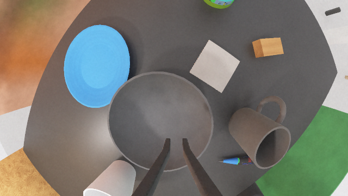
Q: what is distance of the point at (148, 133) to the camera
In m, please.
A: ~0.244 m
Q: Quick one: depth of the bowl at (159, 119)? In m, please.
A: ~0.240 m
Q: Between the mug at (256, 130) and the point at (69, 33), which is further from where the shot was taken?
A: the point at (69, 33)
